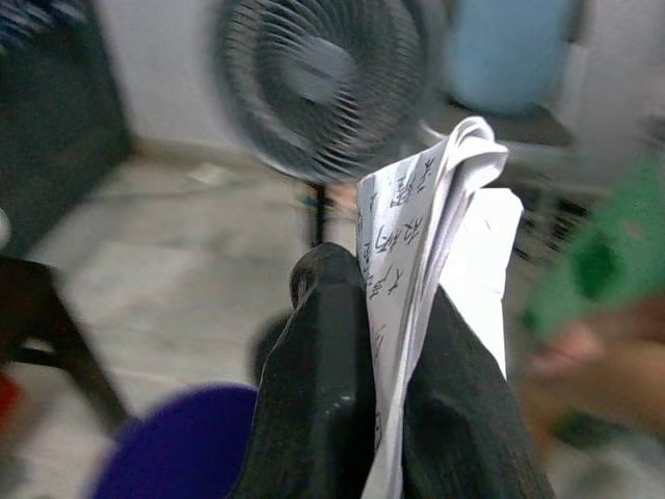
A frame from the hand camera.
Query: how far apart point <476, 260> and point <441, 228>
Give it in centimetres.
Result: roughly 3.9 centimeters
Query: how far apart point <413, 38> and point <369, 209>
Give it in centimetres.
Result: roughly 39.6 centimeters
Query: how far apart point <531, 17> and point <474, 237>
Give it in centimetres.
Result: roughly 115.1 centimeters
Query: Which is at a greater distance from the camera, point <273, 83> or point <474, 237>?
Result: point <273, 83>
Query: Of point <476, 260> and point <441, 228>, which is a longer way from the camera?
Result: point <476, 260>
